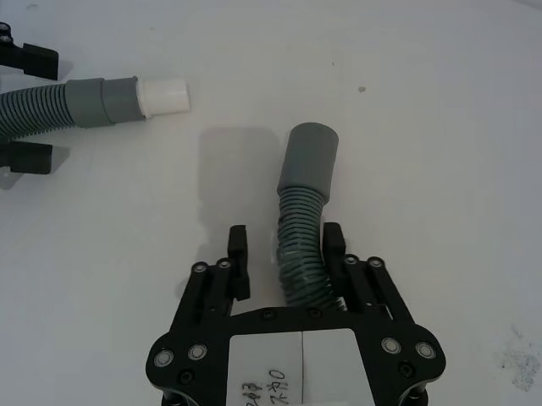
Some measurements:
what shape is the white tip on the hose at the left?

a short cylinder

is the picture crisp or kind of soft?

it's a bit soft, with fine details looking slightly blurry.

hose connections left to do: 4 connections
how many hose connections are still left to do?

there are 4 connections left to do.

whats closer to the camera the spot at pixel x=245, y=156 or the spot at pixel x=382, y=377

The spot at pixel x=382, y=377 sits closer.

distance camera the spot at pixel x=173, y=68

It's about 197 mm away.

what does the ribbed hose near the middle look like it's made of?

it looks like it's made of flexible plastic.

The spot at x=311, y=156 closer than 300 mm to the lens? Reply YES or NO.

YES.

Depth of the spot at pixel x=329, y=228 from the viewer?

It's roughly 157 mm from the lens.

